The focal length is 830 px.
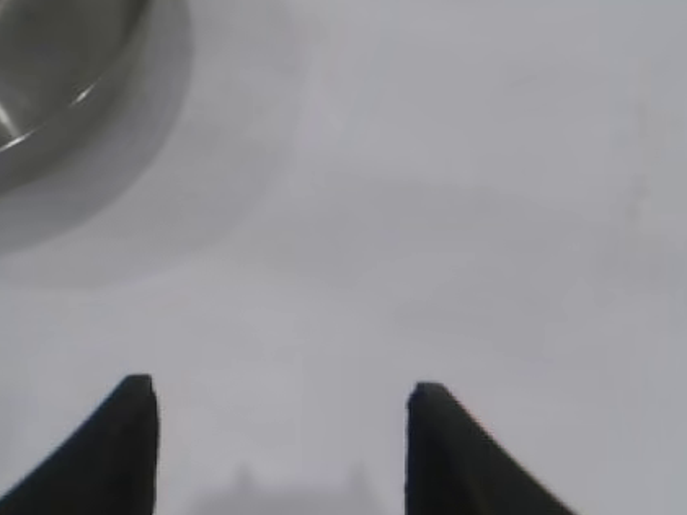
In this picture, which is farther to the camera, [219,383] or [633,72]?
[633,72]

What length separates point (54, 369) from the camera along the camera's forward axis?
0.331m

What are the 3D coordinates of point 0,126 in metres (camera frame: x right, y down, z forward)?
(-0.154, -0.059, 0.366)

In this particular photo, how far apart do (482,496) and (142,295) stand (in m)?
0.268

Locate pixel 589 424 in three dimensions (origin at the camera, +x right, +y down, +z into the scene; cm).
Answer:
(9.3, 6.3, 33.0)

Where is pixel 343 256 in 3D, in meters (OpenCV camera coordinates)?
(0.000, 0.000, 0.350)

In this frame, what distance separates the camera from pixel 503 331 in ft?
1.121

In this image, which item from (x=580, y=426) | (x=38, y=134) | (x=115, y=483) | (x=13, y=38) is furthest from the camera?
(x=13, y=38)

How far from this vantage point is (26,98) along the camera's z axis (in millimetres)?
370

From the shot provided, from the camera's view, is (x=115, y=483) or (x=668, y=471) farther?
(x=668, y=471)

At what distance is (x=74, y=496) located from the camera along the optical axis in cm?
8.6

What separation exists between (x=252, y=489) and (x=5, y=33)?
23.6cm

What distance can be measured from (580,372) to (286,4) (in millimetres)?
211

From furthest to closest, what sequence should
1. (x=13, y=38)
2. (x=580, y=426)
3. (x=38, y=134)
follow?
(x=13, y=38) > (x=580, y=426) > (x=38, y=134)

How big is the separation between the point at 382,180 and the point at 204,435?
0.428ft

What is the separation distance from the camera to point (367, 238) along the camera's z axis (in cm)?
35.3

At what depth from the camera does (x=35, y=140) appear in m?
0.292

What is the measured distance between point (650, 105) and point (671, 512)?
17.2 centimetres

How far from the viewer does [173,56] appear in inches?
15.01

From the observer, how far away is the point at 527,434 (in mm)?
328

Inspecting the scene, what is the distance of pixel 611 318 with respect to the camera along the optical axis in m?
0.345

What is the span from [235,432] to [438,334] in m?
0.089
